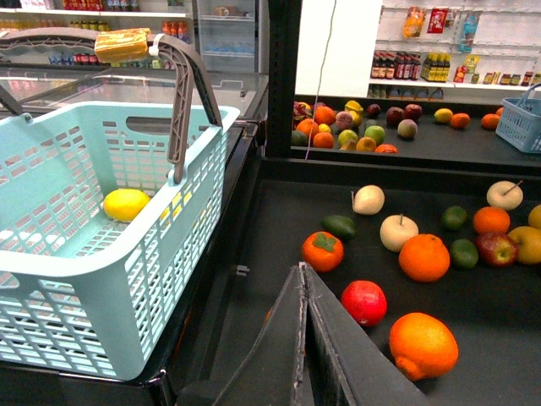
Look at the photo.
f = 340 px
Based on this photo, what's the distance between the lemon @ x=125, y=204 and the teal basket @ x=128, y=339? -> 30.8 cm.
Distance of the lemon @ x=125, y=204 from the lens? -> 55.1 cm.
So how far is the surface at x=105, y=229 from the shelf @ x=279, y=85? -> 61.3 cm.
